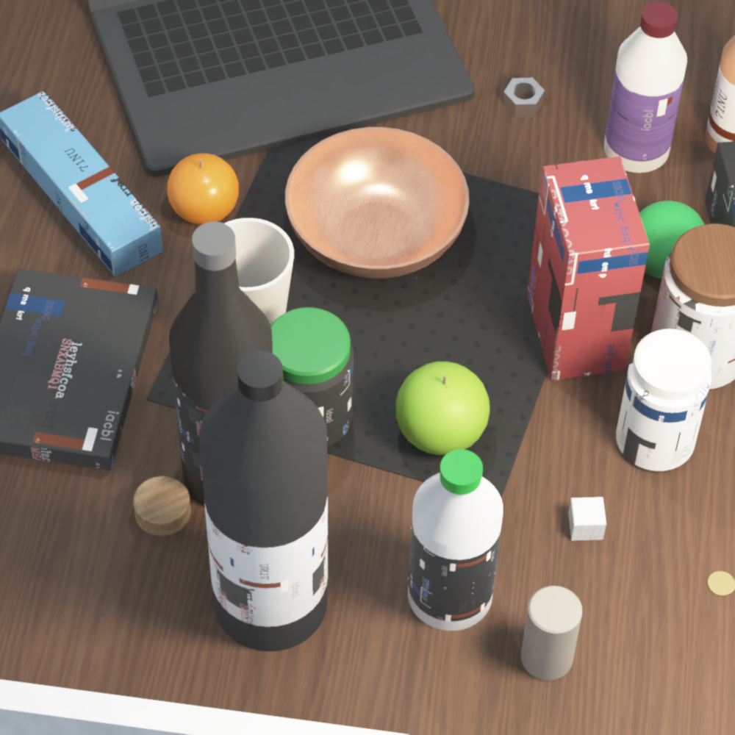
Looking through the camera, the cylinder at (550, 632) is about 158 cm away.
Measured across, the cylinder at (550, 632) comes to 4 cm.
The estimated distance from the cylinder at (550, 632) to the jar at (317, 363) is 28 cm.
